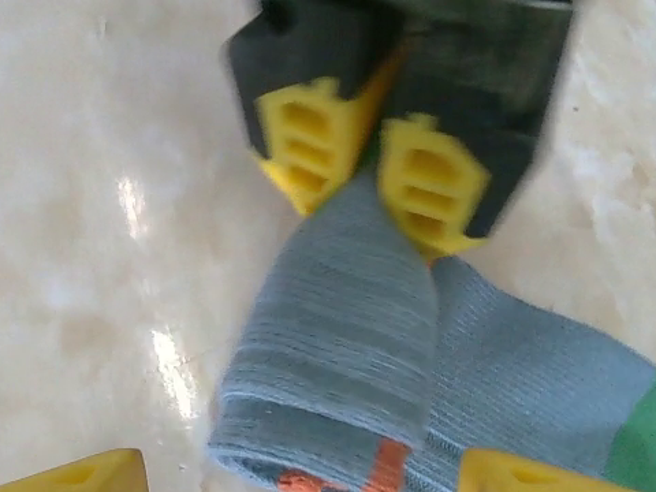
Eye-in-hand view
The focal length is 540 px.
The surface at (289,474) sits 10.6 centimeters from the camera.
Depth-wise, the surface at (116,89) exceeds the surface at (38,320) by 3.1 centimeters.
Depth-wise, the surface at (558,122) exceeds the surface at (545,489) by 14.0 centimeters.
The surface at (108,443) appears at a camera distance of 12.8 centimeters.
